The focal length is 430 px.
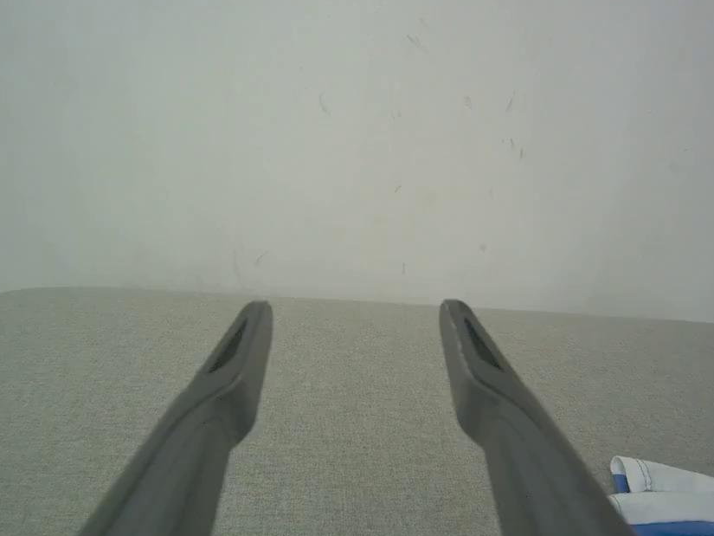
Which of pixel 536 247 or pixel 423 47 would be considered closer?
pixel 423 47

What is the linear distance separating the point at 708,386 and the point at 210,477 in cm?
51.7

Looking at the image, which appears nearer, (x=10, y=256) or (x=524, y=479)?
(x=524, y=479)

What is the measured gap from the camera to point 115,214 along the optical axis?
0.625 metres

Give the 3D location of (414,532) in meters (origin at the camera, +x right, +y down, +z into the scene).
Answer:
(0.033, 0.151, 0.248)

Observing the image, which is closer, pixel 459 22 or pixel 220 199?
pixel 459 22

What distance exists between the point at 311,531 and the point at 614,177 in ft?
2.171

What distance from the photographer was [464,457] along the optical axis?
0.297 meters

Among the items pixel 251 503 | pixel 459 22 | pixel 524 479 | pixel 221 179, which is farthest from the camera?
pixel 221 179

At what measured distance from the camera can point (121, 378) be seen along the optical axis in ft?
1.144

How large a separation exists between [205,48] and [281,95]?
0.111 m

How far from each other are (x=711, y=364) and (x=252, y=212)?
61.4cm

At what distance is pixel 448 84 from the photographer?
0.583 metres

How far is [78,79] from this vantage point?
55.0cm

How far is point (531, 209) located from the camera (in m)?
0.666

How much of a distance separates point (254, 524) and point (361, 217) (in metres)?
0.468

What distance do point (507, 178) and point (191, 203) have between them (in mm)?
473

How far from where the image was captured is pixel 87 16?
52.2 centimetres

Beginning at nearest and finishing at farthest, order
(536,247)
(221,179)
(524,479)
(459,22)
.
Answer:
(524,479) → (459,22) → (221,179) → (536,247)

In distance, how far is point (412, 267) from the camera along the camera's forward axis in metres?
0.693

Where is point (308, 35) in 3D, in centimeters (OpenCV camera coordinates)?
(-6.4, -30.5, 54.8)

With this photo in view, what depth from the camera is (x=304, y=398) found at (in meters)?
0.338

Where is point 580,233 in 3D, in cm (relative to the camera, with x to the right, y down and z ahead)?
(36.7, -5.7, 69.0)
